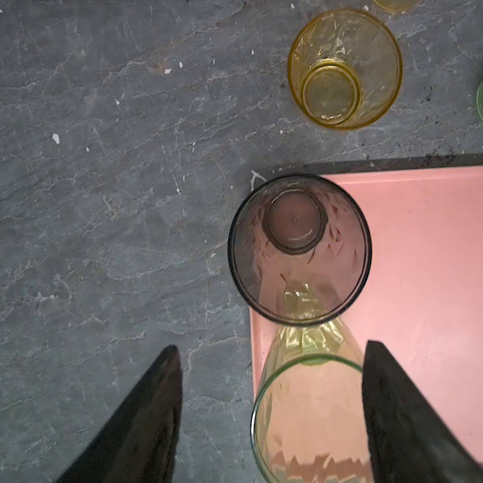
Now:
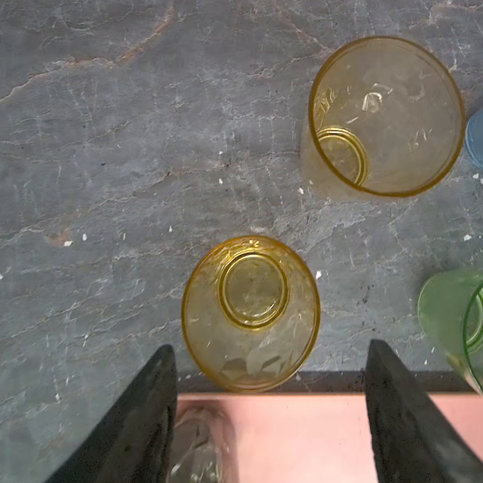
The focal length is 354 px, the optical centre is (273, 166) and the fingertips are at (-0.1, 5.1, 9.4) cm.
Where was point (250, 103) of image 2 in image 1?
out of view
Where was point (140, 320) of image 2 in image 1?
[236, 128]
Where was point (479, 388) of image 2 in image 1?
out of view
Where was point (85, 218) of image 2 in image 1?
[179, 49]
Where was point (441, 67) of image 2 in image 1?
out of view
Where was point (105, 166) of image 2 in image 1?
[189, 2]
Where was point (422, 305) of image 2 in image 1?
[481, 97]
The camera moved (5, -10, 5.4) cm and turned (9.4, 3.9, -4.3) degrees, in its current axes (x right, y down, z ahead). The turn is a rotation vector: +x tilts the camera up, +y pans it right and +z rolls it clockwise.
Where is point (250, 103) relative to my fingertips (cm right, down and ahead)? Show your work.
In image 1: out of view, so can't triangulate
Depth ≈ 32.9 cm
Right of the camera ≈ -2.1 cm
Down from the camera ≈ -5.5 cm
Offset = (right, down, depth) - fingertips = (-2.1, -5.5, 32.9) - (-0.1, 5.1, 9.4) = (-2.0, -10.6, 23.5) cm
Between the fingers? no
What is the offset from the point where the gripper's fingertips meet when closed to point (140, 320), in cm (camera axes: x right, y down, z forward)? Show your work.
In image 1: (236, 128)
Lens distortion: small, but non-square pixels can throw off triangulation
Depth ≈ 29.3 cm
Right of the camera ≈ -11.0 cm
Down from the camera ≈ 12.0 cm
Offset = (right, down, depth) - fingertips = (-11.0, 12.0, 29.3) - (-0.1, 5.1, 9.4) = (-10.9, 6.9, 19.9) cm
Between the fingers? no
